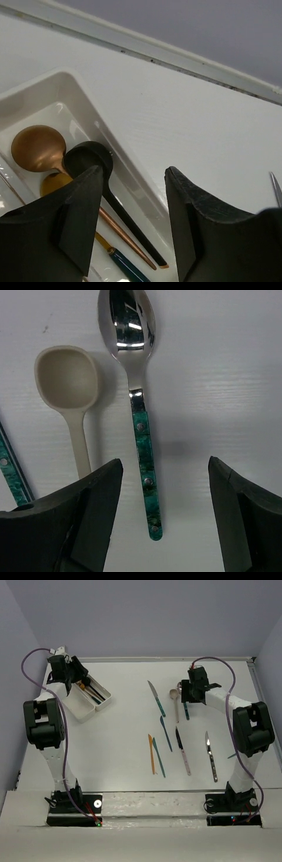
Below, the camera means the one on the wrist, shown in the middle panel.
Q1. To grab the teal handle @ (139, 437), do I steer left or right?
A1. Left

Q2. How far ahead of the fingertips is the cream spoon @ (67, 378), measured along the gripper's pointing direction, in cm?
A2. 6.2 centimeters

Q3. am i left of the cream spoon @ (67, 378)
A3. No

